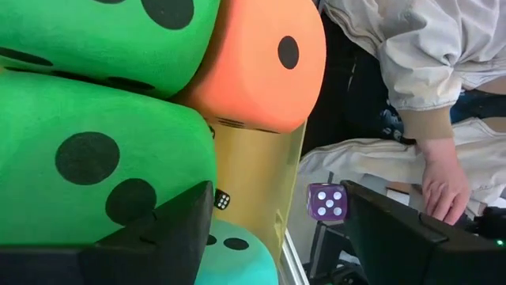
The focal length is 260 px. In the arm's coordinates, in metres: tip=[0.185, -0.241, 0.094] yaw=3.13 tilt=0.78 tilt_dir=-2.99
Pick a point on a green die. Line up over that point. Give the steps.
Green die: pixel (107, 149)
Going straight down, the gripper lands at: (278, 189)
Offset right in the image: about -0.056 m
Offset up in the image: about 0.023 m
Image right, in the arm's axes = (cos(yaw), sin(yaw)) = (cos(3.13), sin(3.13)) = (-1.000, 0.012)
Image up, in the arm's axes = (-sin(yaw), cos(yaw)) = (-0.012, -1.000)
Move = offset right * image right + offset up * image up = -0.056 * (-1.000, 0.012) + 0.023 * (-0.012, -1.000) = (0.056, -0.024) m
New position = tip + move = (0.185, -0.241) + (0.056, -0.024) = (0.241, -0.265) m
Length of the move = sqrt(0.056^2 + (-0.024)^2) = 0.061 m
Lined up before moving (within 0.02 m)? 0.061 >= 0.02, so no
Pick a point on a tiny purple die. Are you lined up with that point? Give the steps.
Tiny purple die: pixel (327, 201)
Going straight down, the gripper lands at: (278, 189)
Offset right in the image: about 0.003 m
Offset up in the image: about 0.001 m
Image right, in the arm's axes = (cos(yaw), sin(yaw)) = (cos(3.13), sin(3.13)) = (-1.000, 0.012)
Image up, in the arm's axes = (-sin(yaw), cos(yaw)) = (-0.012, -1.000)
Move = offset right * image right + offset up * image up = 0.003 * (-1.000, 0.012) + 0.001 * (-0.012, -1.000) = (-0.003, -0.001) m
New position = tip + move = (0.185, -0.241) + (-0.003, -0.001) = (0.182, -0.242) m
Length of the move = sqrt((-0.003)^2 + (-0.001)^2) = 0.003 m
Lined up (within 0.02 m)? 0.003 < 0.02, so yes
